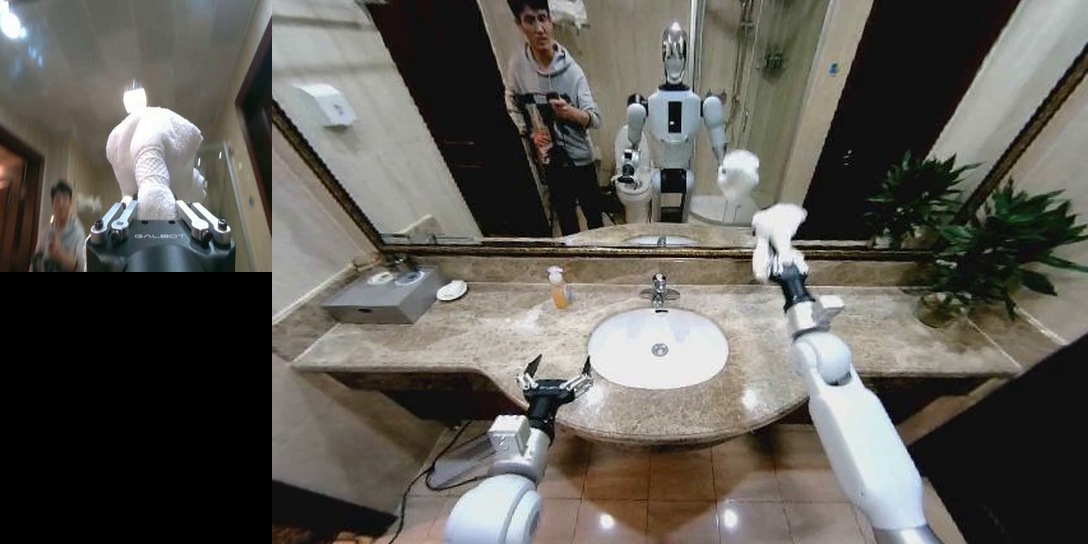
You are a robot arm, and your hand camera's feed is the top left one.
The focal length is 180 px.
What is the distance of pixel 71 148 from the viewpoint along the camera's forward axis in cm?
209.0

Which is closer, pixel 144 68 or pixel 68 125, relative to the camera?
pixel 144 68

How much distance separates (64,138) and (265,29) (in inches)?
77.50

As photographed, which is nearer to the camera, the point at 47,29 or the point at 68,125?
the point at 47,29

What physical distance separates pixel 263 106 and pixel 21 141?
6.786 feet

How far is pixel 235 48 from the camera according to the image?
4.756ft

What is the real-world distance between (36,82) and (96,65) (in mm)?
503

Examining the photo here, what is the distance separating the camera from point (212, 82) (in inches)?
67.24

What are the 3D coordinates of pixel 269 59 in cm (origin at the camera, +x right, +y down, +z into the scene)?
(89.8, -38.7, 118.3)

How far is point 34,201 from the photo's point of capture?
172.9cm

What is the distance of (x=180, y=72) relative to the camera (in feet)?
5.187

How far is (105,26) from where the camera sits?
4.059 feet

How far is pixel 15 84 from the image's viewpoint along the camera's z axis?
4.949 feet

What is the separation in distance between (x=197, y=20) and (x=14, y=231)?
1.936 m

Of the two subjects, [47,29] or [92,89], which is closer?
[47,29]

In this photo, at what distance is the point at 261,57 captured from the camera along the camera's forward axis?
1202 mm

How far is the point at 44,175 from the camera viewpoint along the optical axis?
6.422ft

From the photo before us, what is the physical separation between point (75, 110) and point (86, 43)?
61.9cm

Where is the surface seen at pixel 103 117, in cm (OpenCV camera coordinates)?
(-33.2, -14.3, 191.6)

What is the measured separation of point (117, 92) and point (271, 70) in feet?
3.932

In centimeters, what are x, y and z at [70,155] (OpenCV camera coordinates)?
(-71.9, 16.5, 204.1)
